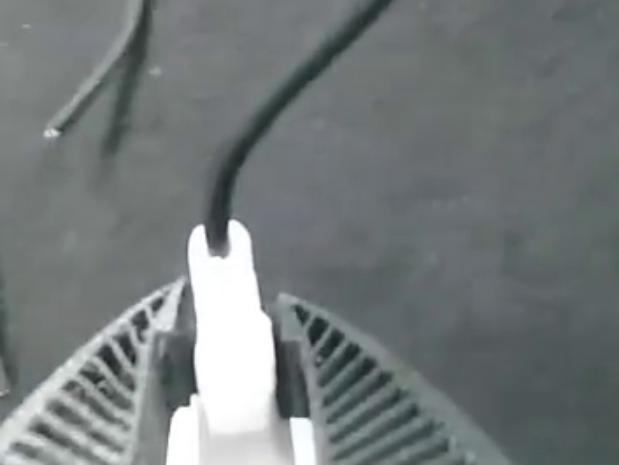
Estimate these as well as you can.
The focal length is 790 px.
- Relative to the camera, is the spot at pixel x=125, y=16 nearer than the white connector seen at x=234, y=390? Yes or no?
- no
